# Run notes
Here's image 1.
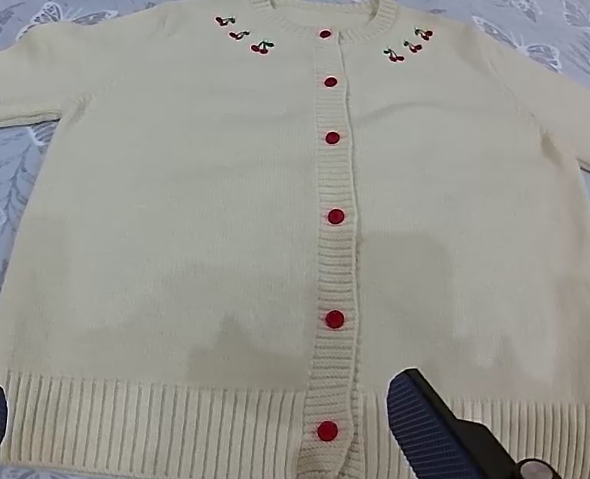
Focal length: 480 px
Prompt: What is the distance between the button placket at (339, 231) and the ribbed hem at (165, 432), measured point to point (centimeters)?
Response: 18.6 centimetres.

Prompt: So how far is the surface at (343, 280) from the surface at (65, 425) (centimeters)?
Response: 21.1 centimetres.

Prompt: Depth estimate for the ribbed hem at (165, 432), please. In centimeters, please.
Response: 26.8 centimetres.

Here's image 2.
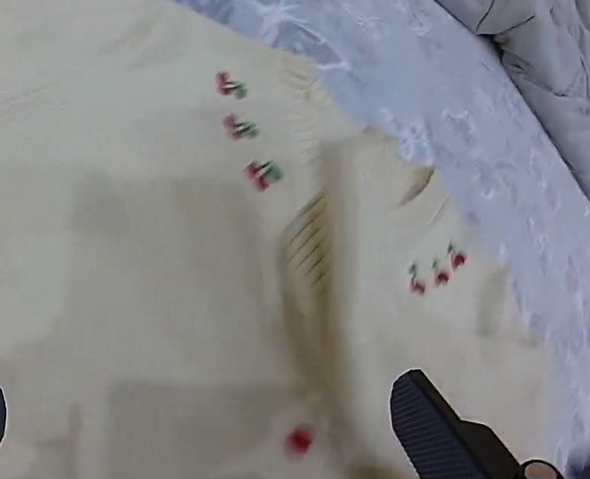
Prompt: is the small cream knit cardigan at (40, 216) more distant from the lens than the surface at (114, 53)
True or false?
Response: False.

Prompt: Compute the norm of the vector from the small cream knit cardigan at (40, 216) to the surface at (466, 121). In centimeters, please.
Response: 51.6 centimetres.

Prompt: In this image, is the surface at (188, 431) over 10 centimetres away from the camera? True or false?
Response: True.

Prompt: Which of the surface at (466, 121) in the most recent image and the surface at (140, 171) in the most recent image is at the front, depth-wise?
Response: The surface at (140, 171) in the most recent image.

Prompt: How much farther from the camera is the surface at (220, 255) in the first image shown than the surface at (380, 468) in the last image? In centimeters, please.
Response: 8.1 centimetres.

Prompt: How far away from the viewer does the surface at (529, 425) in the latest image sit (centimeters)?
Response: 40.1 centimetres.

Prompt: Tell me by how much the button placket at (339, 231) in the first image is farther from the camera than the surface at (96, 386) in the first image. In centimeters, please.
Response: 7.5 centimetres.

